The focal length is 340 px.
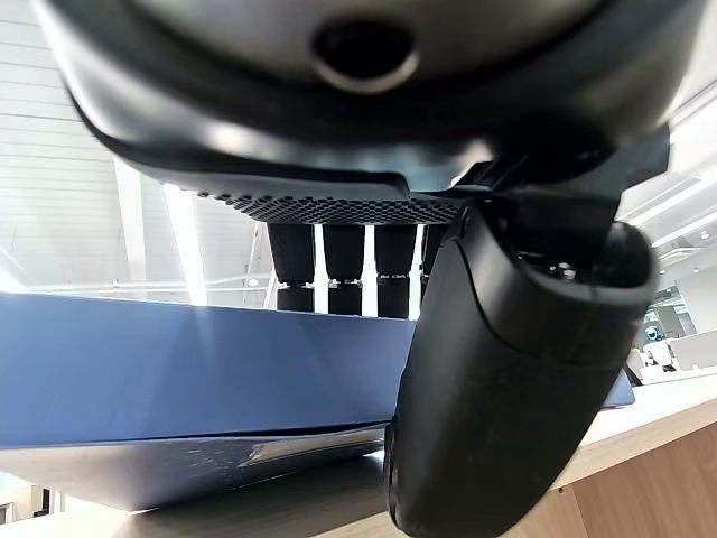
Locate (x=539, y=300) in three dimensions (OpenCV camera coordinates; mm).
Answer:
(24, 3, 49)

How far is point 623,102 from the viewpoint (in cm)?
4.7

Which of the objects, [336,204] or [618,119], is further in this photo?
[336,204]

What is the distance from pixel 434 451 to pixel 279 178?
6.2cm

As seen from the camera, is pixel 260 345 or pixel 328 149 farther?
pixel 260 345

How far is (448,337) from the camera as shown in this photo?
0.061m

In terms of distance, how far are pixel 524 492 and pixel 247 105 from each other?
0.279 ft

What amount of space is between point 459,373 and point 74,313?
0.091m

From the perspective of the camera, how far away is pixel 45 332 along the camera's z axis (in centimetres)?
7.6

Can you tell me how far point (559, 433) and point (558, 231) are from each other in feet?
0.113

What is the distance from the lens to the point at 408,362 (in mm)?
77

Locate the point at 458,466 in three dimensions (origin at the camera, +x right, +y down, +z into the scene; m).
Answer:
(0.017, 0.036, 0.067)

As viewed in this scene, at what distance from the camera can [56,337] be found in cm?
7.7

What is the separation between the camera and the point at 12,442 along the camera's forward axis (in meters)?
0.066

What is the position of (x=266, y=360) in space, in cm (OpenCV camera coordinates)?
(-2.8, 2.0, 8.7)

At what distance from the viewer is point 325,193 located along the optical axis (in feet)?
0.237

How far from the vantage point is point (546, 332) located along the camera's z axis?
0.050m

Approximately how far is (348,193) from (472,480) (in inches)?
2.48

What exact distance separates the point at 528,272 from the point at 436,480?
48 mm

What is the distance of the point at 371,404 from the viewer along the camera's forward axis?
0.089 meters

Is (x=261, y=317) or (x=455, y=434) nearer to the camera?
(x=455, y=434)
